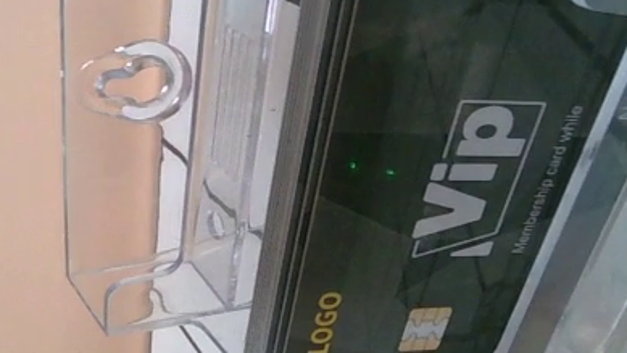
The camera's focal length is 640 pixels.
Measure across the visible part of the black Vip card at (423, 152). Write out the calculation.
Physical size ≈ 4.8 cm
Edge pixels: (283, 129), (569, 177)
Size in the image = √((569 - 283)² + (177 - 129)²) = 290 px
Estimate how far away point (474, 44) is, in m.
0.09
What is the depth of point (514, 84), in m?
0.09
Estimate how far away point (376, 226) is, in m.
0.10
